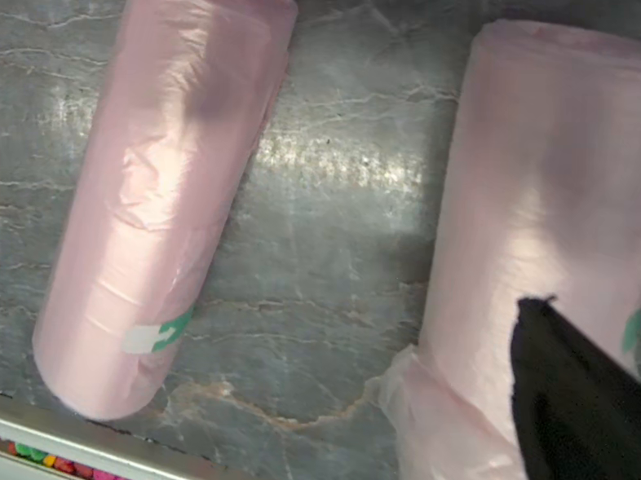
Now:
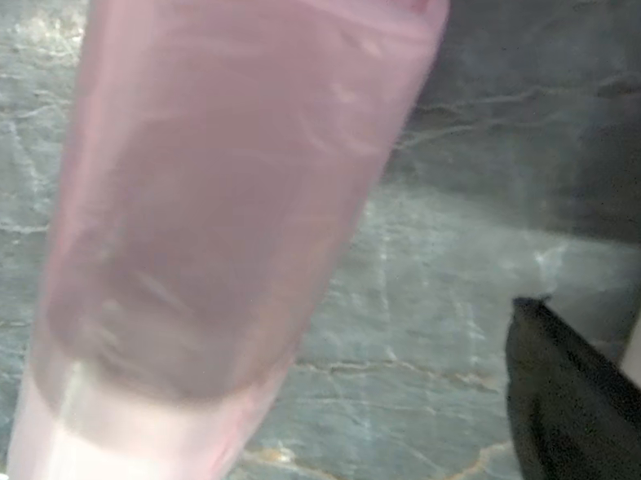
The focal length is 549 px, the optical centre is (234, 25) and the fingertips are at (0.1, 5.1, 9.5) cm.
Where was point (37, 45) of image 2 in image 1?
[86, 57]
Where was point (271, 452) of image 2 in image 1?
[216, 386]
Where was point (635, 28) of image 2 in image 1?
[424, 59]
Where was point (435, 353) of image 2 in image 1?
[328, 292]
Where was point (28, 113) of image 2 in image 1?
[75, 102]
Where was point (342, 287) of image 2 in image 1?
[265, 236]
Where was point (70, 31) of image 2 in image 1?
[107, 48]
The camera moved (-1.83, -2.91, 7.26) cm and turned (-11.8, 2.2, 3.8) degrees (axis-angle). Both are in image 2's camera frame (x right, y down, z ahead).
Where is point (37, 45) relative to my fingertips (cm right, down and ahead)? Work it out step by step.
Same point in image 1: (86, 57)
Lens distortion: small
Without the rotation = (86, 57) rotated by (11.8, -2.2, -3.8) degrees = (61, -46)
Parallax in y = -46 − 45 = -91 px
Pixels from centre = -46 − 25 = -71 px
Depth = (focal length × move down − pixels from centre × move ahead) ÷ parallax = (549 × (-2.91) − (-71) × 7.26) ÷ (-91) = (-1597.59 − (-515.46)) ÷ (-91) = -1082.13 ÷ (-91) = 11.9 cm
Right of the camera = (x − centre x) × depth ÷ focal length = (37 − 234) × 11.9 ÷ 549 = -4.3 cm
Down from the camera = (y − centre y) × depth ÷ focal length = (45 − 25) × 11.9 ÷ 549 = 0.4 cm
From the fingertips = (right, down, depth) − fingertips = (-4.3, 0.4, 11.9) − (0.1, 5.1, 9.5) = (-4.4, -4.7, 2.4) cm
Would closing now pinch that exact spot? no
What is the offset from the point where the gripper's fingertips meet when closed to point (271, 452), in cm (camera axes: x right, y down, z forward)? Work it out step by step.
Same point in image 1: (216, 386)
Lens distortion: small
Without the rotation = (216, 386) rotated by (11.8, -2.2, -3.8) degrees = (216, 243)
Parallax in y = 243 − 452 = -209 px
Pixels from centre = 243 − 25 = 218 px
Depth = (focal length × move down − pixels from centre × move ahead) ÷ parallax = (549 × (-2.91) − 218 × 7.26) ÷ (-209) = (-1597.59 − 1582.68) ÷ (-209) = -3180.27 ÷ (-209) = 15.2 cm
Right of the camera ≈ 1.0 cm
Down from the camera ≈ 11.1 cm
From the fingertips = (right, down, depth) − fingertips = (1.0, 11.1, 15.2) − (0.1, 5.1, 9.5) = (0.9, 6.0, 5.7) cm
Would closing now pinch that exact spot? no
